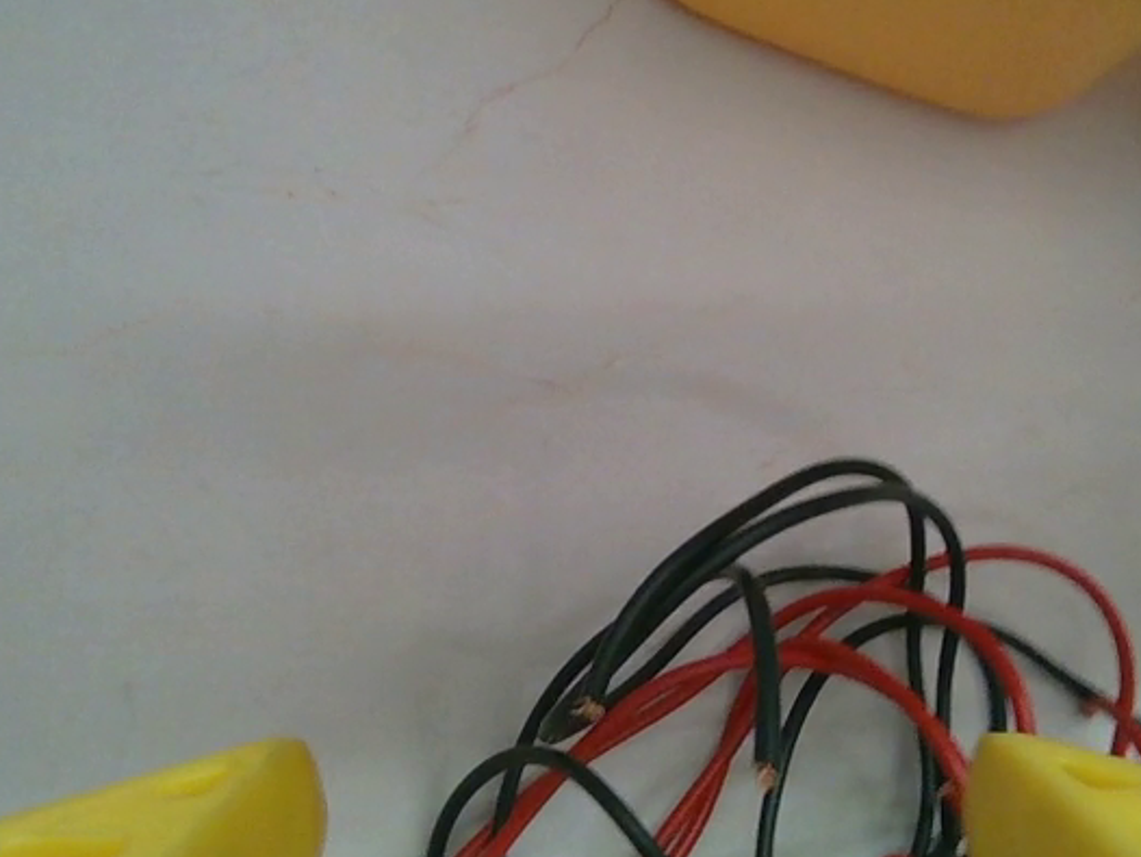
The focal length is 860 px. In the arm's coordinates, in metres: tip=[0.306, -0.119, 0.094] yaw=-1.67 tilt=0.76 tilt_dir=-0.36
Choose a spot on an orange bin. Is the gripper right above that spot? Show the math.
Orange bin: pixel (977, 29)
Spot straight below the gripper: (561, 754)
Offset right in the picture ≈ 0.088 m
Offset up in the picture ≈ 0.152 m
Picture right, in the arm's axes = (cos(yaw), sin(yaw)) = (cos(-1.67), sin(-1.67)) = (-0.099, -0.995)
Picture up, in the arm's axes = (-sin(yaw), cos(yaw)) = (0.995, -0.099)
Move = offset right · picture right + offset up · picture up = 0.088 · (-0.099, -0.995) + 0.152 · (0.995, -0.099) = (0.143, -0.103) m
Goal = tip + move = (0.306, -0.119) + (0.143, -0.103) = (0.449, -0.222) m
Distance to move = √(0.143² + (-0.103)²) = 0.176 m
Lined up (within 0.02 m)? 0.176 ≥ 0.02, so no
